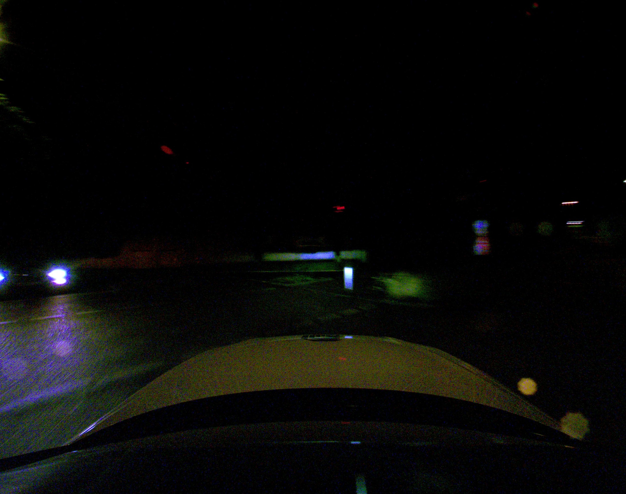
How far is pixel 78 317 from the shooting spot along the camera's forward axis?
554 centimetres

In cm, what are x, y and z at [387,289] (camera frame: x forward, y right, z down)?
(827, 248, 152)

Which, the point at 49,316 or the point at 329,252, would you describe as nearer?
the point at 49,316

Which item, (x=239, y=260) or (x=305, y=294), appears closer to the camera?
(x=305, y=294)

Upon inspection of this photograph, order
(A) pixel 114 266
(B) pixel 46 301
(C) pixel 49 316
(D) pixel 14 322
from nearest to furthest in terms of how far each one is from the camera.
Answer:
(D) pixel 14 322 < (C) pixel 49 316 < (B) pixel 46 301 < (A) pixel 114 266

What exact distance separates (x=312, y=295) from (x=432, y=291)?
3508 millimetres

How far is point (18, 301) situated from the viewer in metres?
7.22

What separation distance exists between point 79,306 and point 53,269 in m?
3.59

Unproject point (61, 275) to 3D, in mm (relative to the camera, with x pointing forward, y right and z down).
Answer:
(8408, -9182, 1052)

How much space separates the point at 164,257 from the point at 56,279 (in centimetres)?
2063

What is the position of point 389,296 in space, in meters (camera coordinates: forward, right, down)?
(6.55, 2.01, 1.40)

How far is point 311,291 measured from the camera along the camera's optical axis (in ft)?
26.8

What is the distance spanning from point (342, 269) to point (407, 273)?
8.31m

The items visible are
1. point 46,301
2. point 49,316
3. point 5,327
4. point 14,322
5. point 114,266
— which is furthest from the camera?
point 114,266

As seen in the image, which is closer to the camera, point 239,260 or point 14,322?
point 14,322

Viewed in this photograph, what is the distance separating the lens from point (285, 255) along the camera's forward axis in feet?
88.9

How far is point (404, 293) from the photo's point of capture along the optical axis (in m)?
6.52

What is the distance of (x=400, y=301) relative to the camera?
6123 millimetres

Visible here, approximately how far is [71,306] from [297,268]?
10.7m

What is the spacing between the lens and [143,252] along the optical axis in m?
26.7

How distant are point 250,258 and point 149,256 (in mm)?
11202

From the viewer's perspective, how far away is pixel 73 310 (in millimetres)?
6151

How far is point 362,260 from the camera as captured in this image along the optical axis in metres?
31.1
